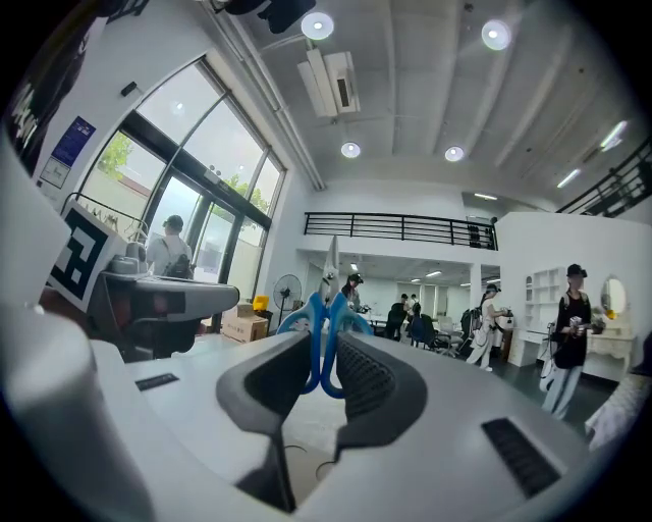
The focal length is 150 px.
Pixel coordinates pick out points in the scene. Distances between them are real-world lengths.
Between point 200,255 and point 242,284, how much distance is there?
120.6cm

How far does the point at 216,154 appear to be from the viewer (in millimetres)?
2069

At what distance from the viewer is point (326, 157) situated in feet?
16.04

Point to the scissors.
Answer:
(324, 307)

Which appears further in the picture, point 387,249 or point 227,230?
point 387,249

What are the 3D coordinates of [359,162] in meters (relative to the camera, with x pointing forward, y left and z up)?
(4.874, -1.149, 3.370)

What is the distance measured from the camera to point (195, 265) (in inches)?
77.67

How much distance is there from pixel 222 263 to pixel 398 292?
697.4 cm

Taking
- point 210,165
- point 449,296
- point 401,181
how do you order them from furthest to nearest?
1. point 449,296
2. point 401,181
3. point 210,165

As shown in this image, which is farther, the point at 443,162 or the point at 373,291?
the point at 373,291

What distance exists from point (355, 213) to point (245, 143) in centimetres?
339.7

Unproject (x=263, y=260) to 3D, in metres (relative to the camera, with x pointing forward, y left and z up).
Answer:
(3.482, 1.508, -0.073)

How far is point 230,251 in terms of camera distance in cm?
262.4

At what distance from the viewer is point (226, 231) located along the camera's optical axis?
256.0cm

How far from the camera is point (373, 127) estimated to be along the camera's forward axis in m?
3.58

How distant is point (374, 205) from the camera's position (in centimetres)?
442.5

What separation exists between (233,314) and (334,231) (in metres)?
3.41

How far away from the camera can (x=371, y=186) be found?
4.63 metres
